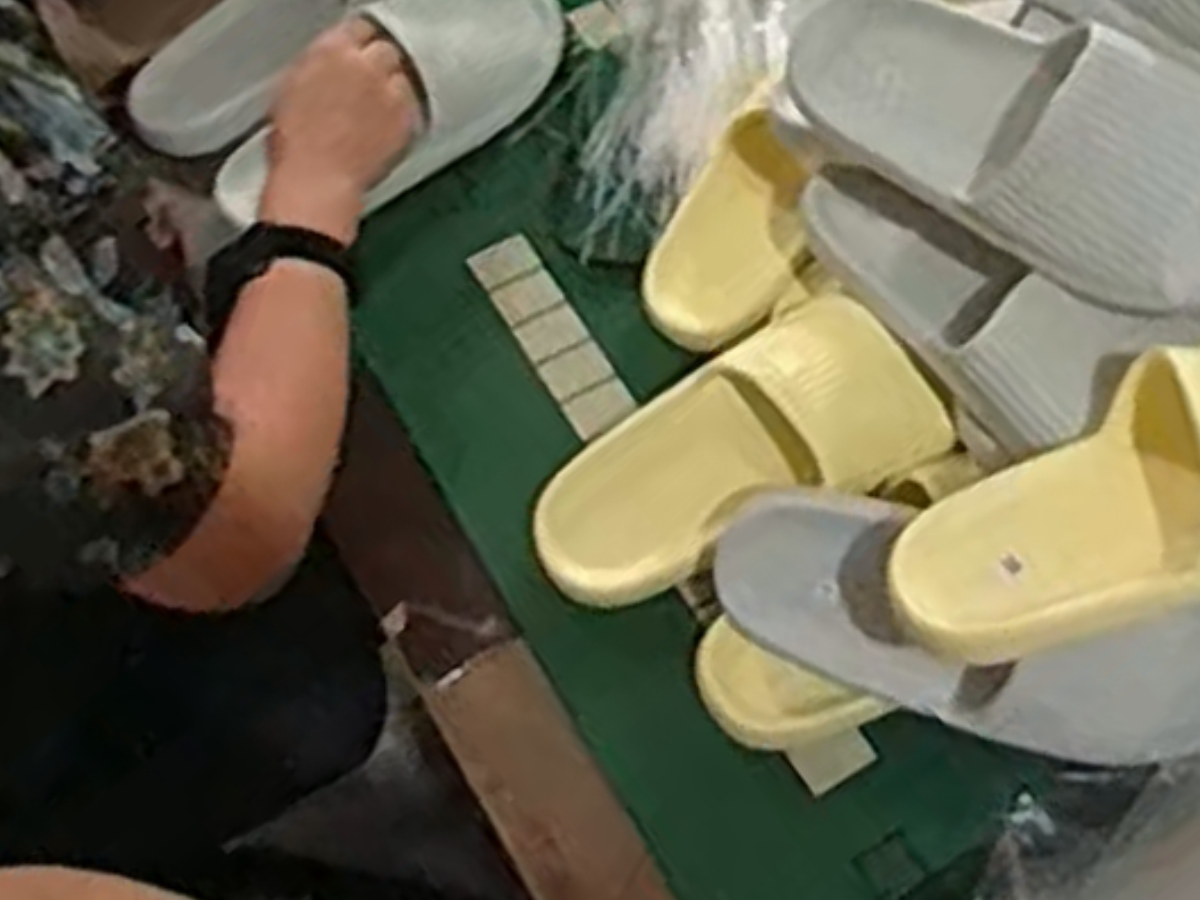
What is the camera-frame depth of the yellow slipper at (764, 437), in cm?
84.6
